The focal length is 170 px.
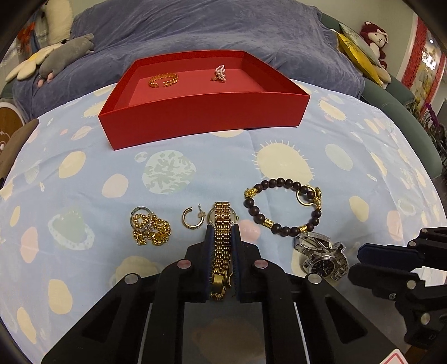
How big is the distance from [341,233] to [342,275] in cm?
4.2

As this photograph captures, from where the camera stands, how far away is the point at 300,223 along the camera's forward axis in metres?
0.137

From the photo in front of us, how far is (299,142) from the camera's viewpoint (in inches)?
7.75

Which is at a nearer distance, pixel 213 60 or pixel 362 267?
pixel 362 267

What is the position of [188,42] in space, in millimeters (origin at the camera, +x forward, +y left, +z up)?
(551, 159, 637)

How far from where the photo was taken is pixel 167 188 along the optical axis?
0.475 feet

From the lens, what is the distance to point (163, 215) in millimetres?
131

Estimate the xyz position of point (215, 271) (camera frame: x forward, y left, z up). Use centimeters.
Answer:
(10.4, 0.6, -5.4)

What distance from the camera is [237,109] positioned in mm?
170

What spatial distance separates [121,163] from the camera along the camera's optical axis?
0.513 feet

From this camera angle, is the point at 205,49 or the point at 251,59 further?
the point at 205,49

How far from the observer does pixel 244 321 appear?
9.1 cm

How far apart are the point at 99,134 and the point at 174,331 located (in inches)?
9.34

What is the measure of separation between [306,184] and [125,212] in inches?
6.73

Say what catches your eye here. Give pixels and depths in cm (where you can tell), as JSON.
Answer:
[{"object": "gold link watch", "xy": [221, 224], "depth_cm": 12.2}, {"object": "gold hoop earring", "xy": [191, 219]}, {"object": "red box", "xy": [203, 117], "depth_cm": 16.9}, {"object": "purple sofa", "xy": [195, 25]}, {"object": "dark bead bracelet", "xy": [282, 207]}, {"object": "gold cuff", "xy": [164, 79], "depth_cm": 27.9}]

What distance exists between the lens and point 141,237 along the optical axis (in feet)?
0.388

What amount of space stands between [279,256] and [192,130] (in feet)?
0.488

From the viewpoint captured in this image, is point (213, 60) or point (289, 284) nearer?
point (289, 284)
